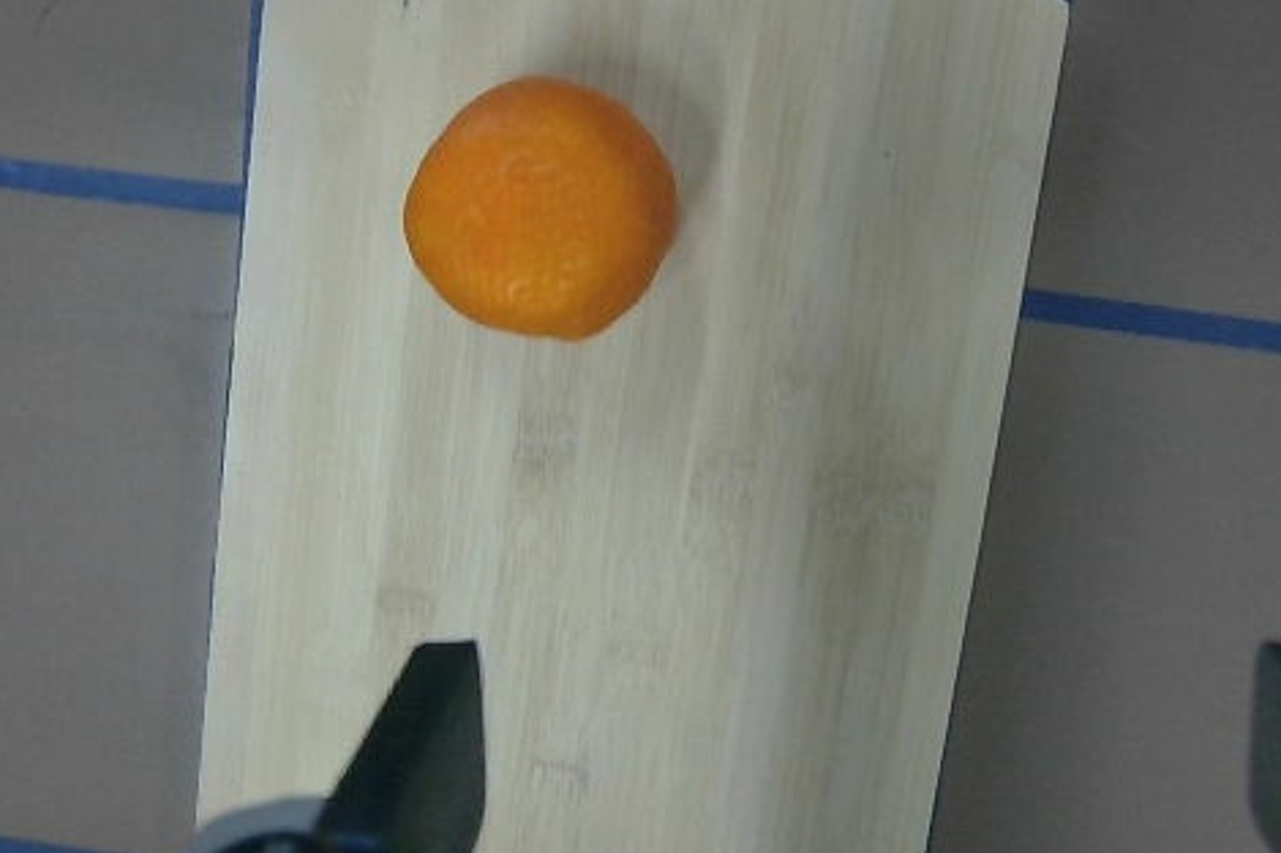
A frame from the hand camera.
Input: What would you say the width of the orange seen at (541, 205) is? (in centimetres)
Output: Close to 6.7cm.
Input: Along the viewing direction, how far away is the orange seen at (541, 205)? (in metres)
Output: Depth: 0.321m.
